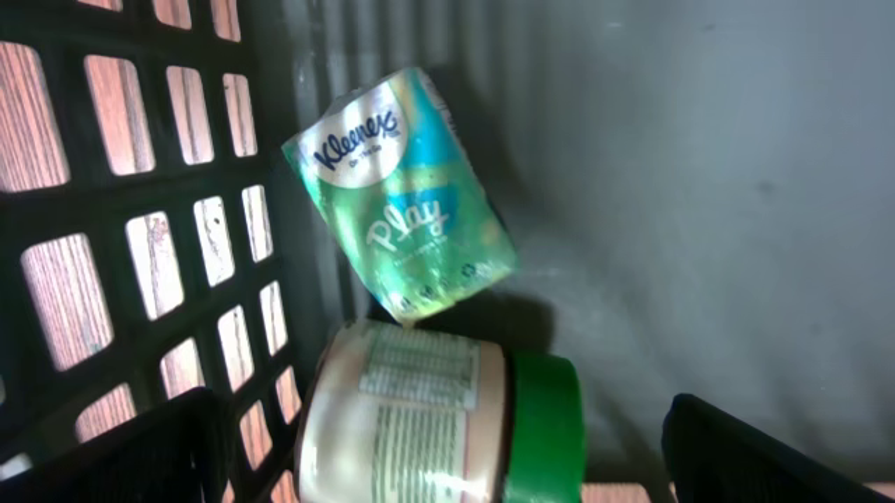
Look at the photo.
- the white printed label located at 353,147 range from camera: 14 cm.
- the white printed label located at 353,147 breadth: 3 cm.
